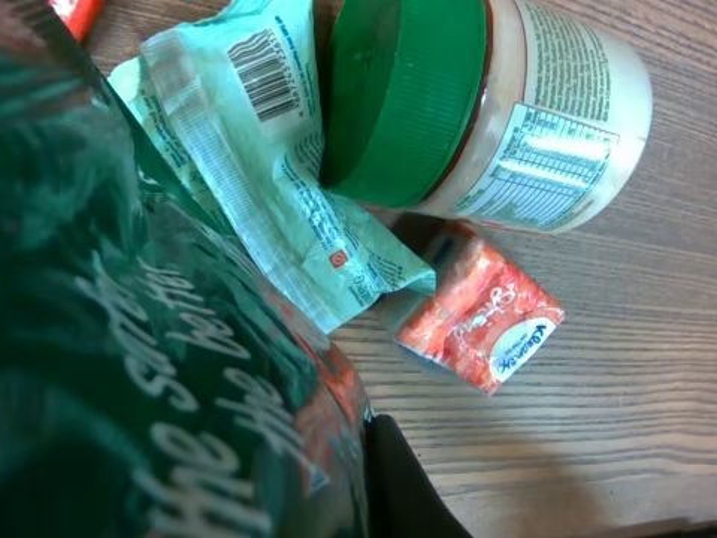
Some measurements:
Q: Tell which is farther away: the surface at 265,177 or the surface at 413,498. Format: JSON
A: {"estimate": "surface at 265,177"}
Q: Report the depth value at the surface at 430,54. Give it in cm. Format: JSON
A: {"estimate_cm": 11.1}
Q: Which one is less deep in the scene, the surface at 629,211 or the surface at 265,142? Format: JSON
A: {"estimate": "surface at 265,142"}
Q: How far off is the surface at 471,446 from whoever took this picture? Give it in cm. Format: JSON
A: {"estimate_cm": 29.0}
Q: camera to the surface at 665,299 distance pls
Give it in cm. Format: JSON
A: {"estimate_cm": 27.8}
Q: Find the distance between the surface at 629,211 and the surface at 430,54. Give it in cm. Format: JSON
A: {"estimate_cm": 17.4}
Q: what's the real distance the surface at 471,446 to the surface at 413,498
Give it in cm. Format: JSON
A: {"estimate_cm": 24.7}
